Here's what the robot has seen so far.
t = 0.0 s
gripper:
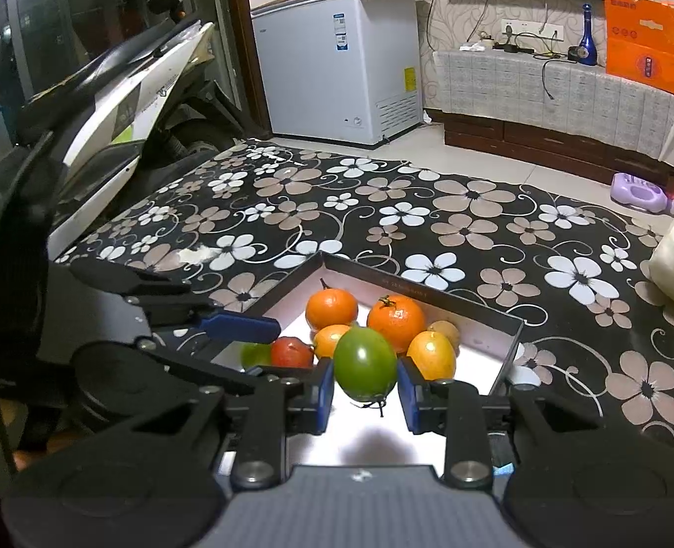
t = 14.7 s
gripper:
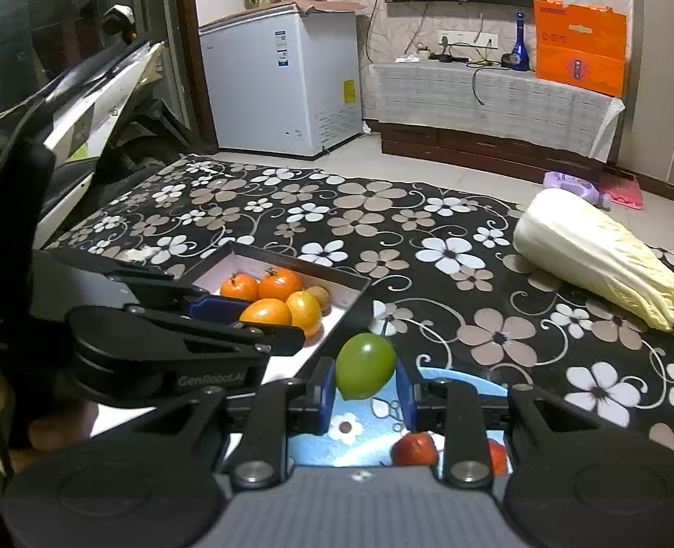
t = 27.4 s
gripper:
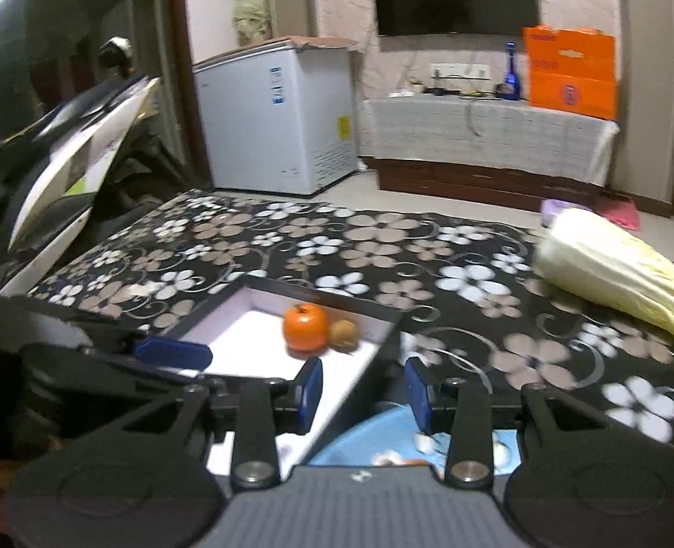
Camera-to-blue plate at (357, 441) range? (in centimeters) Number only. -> 20.2
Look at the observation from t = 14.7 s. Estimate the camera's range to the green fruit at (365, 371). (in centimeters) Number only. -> 13.8
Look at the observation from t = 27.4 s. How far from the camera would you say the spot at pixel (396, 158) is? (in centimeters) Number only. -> 184.3
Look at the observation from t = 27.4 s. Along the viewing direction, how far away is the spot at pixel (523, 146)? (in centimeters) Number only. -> 143.9
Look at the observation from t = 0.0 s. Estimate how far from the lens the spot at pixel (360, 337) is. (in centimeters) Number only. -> 14.5
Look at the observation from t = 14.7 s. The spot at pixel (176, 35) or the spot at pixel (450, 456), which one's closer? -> spot at pixel (450, 456)
